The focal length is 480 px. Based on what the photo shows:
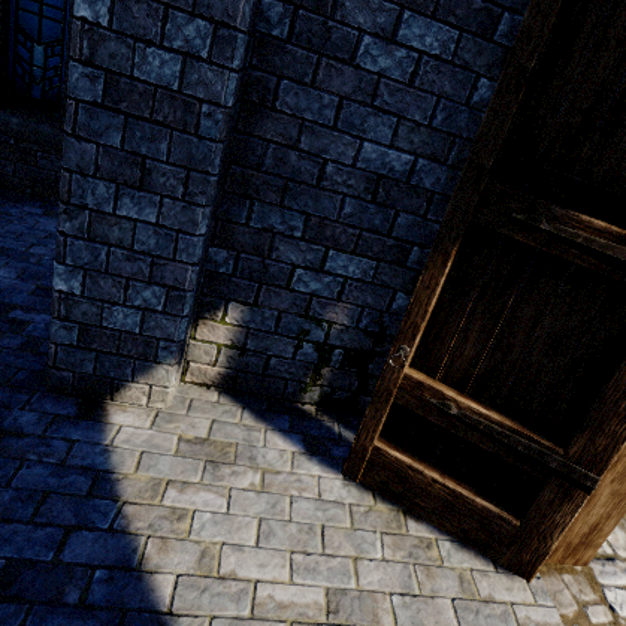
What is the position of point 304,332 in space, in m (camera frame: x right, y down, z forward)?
(-0.05, 0.13, 3.56)

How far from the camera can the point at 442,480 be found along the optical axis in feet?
9.79

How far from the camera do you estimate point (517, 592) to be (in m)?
2.88

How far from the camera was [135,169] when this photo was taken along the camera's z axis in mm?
2683

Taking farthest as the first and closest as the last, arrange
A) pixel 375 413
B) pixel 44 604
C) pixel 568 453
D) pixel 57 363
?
pixel 57 363, pixel 375 413, pixel 568 453, pixel 44 604

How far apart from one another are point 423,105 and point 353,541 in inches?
105

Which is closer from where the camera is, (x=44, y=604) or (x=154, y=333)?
(x=44, y=604)

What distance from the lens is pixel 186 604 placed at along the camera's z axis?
7.90 feet

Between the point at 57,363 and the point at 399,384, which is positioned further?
the point at 57,363

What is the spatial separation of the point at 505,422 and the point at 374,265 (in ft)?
4.37

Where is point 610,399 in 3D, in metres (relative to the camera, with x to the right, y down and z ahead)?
(1.54, 0.44, 2.36)

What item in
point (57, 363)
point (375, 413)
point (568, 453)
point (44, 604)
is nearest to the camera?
point (44, 604)

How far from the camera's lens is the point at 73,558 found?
2477 mm

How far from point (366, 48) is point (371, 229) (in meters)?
1.10

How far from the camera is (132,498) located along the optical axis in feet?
9.27

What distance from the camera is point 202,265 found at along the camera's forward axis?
324cm

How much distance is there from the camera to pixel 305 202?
10.1 feet

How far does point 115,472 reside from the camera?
2942mm

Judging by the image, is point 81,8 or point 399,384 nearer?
point 81,8

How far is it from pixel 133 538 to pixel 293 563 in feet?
2.76

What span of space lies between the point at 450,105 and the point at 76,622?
3.25 m

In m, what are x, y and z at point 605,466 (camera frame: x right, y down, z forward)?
(1.58, 0.82, 2.48)

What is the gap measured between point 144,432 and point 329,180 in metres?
2.02
